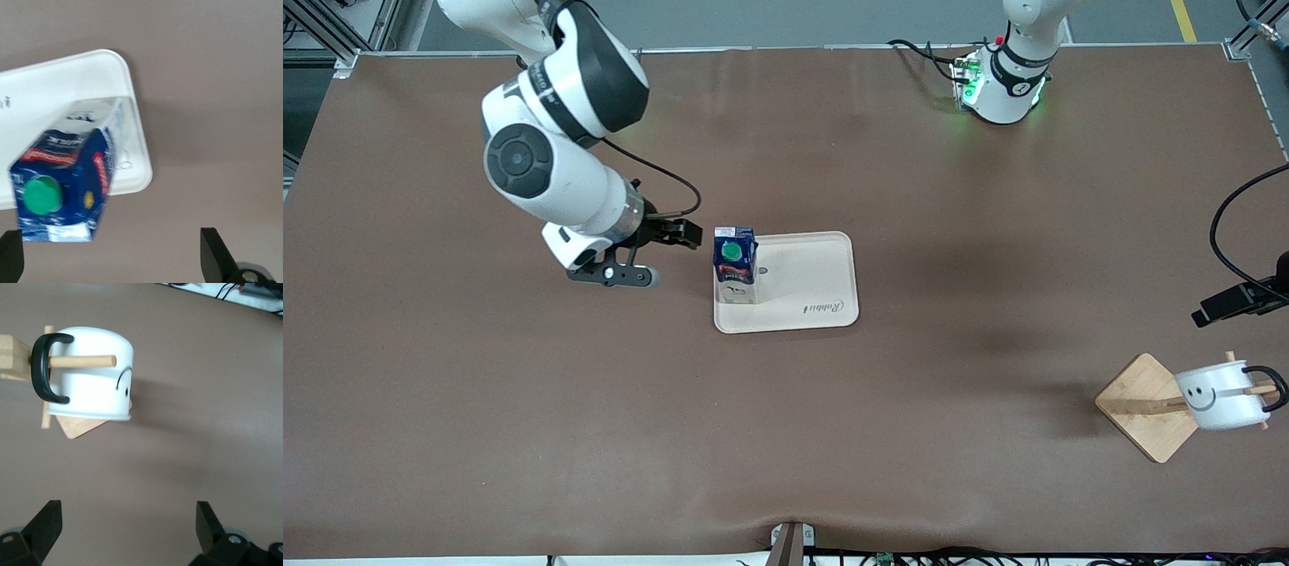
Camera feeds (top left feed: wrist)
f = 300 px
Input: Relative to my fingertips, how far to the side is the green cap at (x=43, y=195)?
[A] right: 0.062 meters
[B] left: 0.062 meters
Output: [B] left: 0.062 meters
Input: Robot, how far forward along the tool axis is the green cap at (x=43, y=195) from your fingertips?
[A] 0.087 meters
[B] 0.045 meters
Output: [A] 0.087 meters
